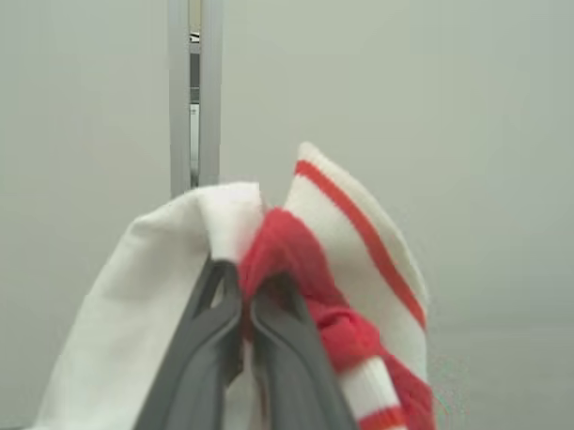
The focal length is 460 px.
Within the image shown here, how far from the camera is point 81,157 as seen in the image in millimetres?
731

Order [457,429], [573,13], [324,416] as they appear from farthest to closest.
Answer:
1. [573,13]
2. [457,429]
3. [324,416]

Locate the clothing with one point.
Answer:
(351, 235)

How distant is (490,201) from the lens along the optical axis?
0.952m

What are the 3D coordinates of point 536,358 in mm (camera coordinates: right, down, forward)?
(264, 153, 526)

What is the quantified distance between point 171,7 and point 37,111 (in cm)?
27.2

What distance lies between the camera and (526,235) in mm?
994

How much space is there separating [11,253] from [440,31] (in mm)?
835

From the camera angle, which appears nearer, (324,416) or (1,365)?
(324,416)

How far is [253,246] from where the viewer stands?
0.095 meters

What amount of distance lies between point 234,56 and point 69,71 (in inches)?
10.55

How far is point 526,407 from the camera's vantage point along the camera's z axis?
0.445 metres

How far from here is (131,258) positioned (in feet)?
0.364

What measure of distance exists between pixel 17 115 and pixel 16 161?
7.3 centimetres

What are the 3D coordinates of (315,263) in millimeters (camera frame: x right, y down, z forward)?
(6, 10, 99)

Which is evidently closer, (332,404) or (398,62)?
(332,404)

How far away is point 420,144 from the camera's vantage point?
88.2cm

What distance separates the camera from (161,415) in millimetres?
63
